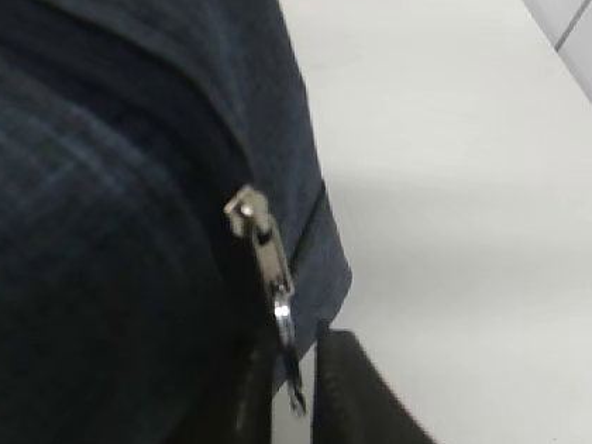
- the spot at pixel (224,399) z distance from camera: 9.1 cm.
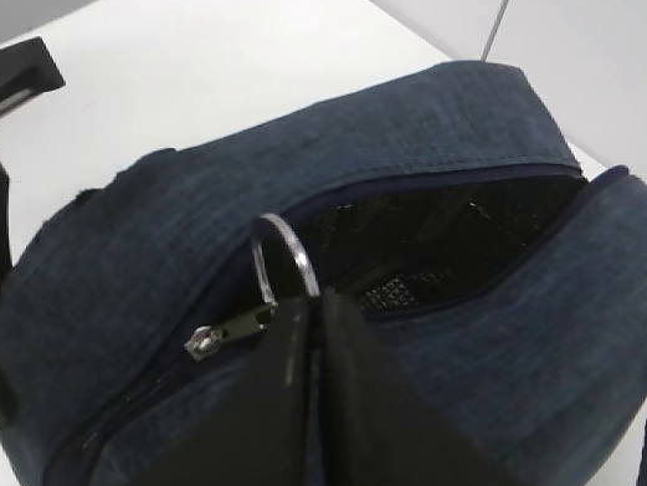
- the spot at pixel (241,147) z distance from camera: 14.9 cm.
